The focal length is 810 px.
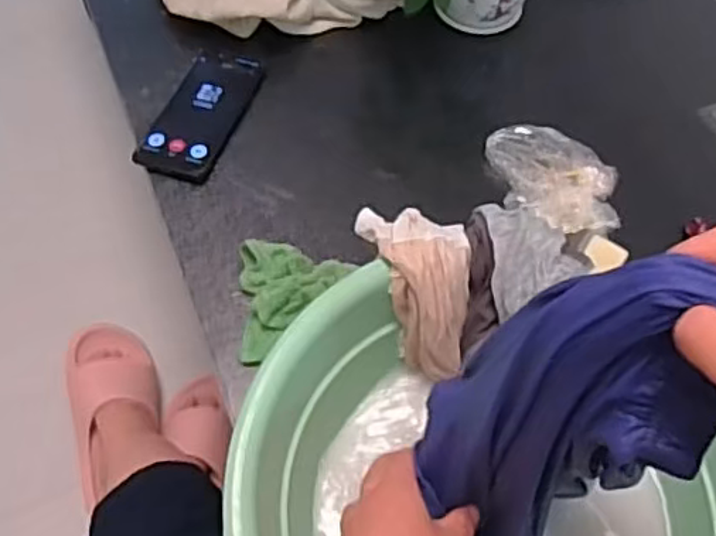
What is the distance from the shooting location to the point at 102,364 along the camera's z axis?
1.07m

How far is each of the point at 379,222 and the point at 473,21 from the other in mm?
359

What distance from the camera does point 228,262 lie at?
0.74m

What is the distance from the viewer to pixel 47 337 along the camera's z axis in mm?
1262

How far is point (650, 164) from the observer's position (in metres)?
1.03

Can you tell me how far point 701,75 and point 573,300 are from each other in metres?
0.78

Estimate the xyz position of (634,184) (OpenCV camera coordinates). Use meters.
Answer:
(0.363, -0.111, 1.040)

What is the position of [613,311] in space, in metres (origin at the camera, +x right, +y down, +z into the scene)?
(0.103, 0.017, 0.325)

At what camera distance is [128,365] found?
1.08m

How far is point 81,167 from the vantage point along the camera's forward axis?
4.502 ft

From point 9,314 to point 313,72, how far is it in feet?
2.17

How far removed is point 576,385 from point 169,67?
0.65 m

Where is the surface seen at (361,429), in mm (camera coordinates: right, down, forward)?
(4, 121, 634)

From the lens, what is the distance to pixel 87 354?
3.491ft

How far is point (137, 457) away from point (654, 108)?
76.4cm

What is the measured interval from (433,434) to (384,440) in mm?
130

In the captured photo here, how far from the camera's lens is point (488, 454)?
1.487ft

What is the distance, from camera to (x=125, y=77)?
2.825ft
